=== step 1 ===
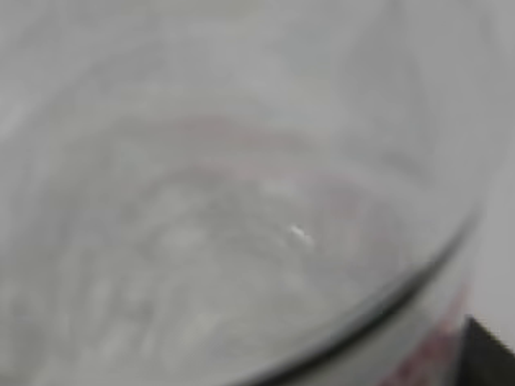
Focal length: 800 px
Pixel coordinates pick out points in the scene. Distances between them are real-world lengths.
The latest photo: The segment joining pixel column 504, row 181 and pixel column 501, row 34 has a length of 6.5 cm.
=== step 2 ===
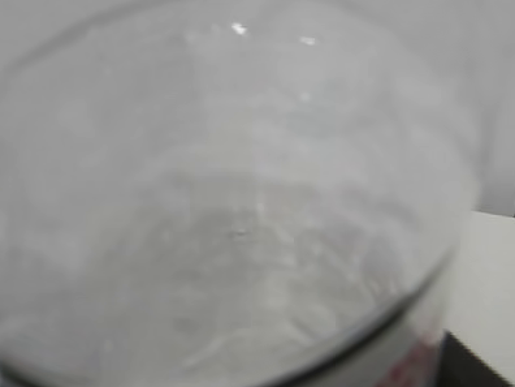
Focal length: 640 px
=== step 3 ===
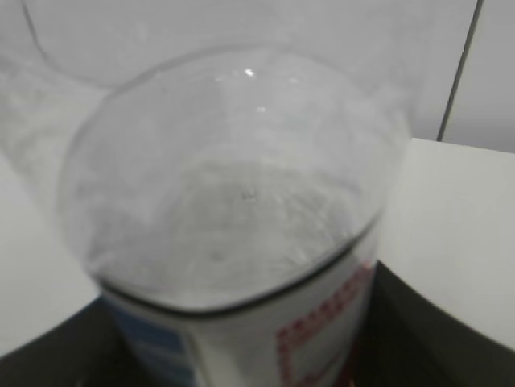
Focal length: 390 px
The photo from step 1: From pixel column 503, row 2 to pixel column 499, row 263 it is 11.5 cm.
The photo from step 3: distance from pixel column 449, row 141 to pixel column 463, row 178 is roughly 5.5 cm
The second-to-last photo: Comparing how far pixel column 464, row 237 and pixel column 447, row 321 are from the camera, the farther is pixel column 464, row 237.
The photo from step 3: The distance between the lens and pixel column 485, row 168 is 28.3 cm.
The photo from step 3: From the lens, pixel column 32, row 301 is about 22.6 cm away.
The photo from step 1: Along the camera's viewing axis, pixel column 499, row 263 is 35.7 cm out.
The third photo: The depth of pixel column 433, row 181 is 27.7 cm.
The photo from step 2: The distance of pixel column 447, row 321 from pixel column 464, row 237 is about 5.8 cm.
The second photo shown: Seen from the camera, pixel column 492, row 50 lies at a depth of 30.5 cm.
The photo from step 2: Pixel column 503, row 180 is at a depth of 34.1 cm.
